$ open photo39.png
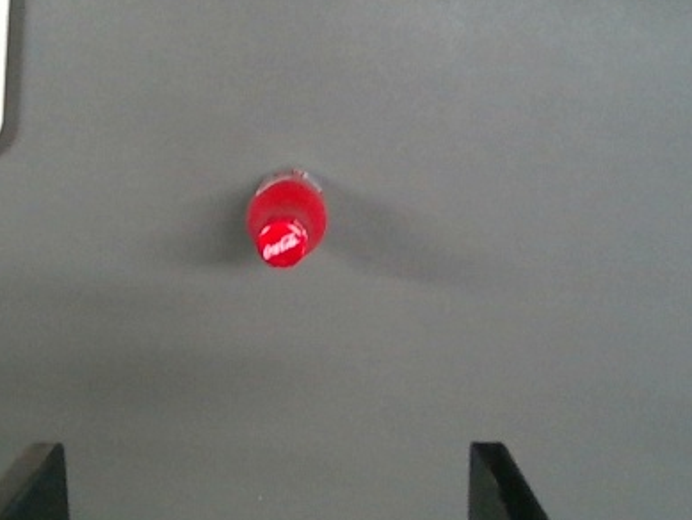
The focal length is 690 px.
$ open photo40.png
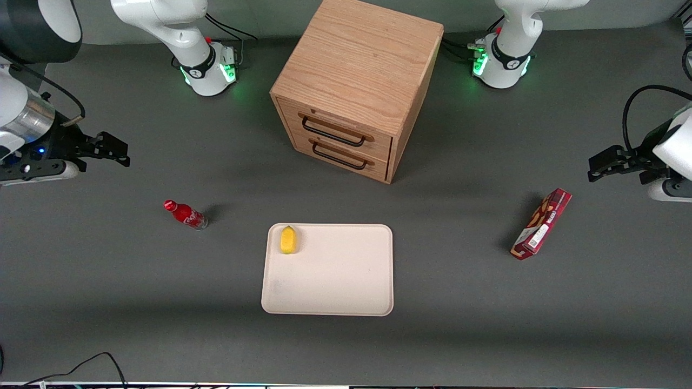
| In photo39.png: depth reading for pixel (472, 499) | 0.14 m |
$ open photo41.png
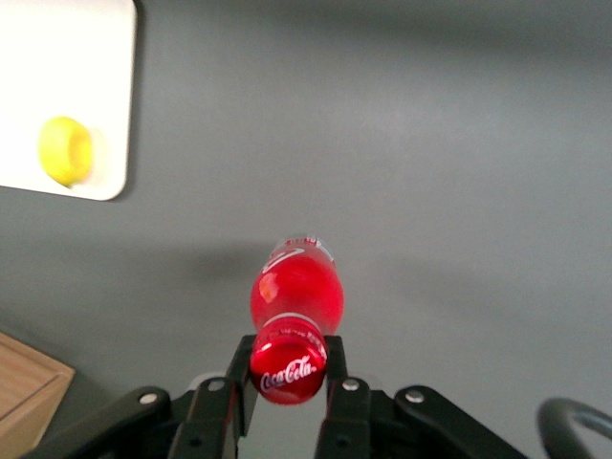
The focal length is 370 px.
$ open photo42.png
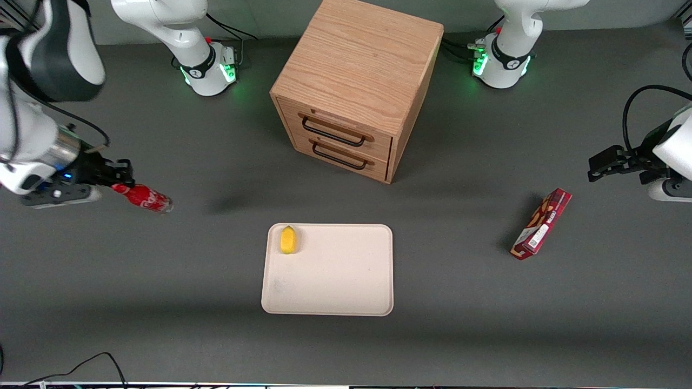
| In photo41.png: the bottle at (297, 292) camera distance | 0.17 m |
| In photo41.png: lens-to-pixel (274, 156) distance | 0.47 m |
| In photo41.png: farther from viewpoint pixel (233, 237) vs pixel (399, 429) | pixel (233, 237) |
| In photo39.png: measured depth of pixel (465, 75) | 0.53 m |
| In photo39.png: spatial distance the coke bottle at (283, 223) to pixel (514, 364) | 0.29 m |
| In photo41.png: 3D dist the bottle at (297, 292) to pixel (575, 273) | 0.49 m |
